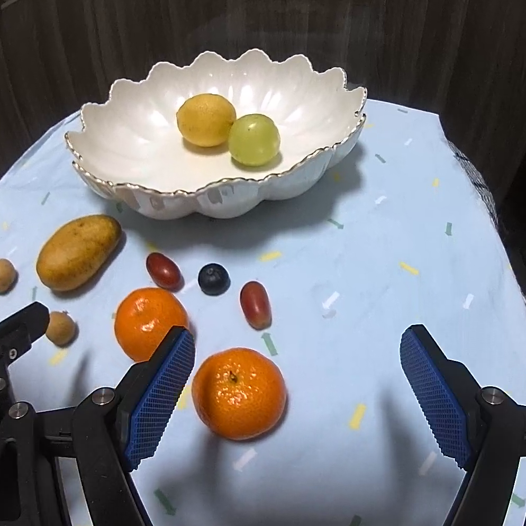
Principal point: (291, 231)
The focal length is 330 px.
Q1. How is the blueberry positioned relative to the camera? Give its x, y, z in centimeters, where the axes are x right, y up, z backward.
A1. -5.4, -2.4, -20.9

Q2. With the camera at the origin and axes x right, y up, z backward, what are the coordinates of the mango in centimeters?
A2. -15.4, -0.8, -19.4

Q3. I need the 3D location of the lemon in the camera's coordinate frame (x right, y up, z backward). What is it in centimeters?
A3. -8.5, 11.3, -28.6

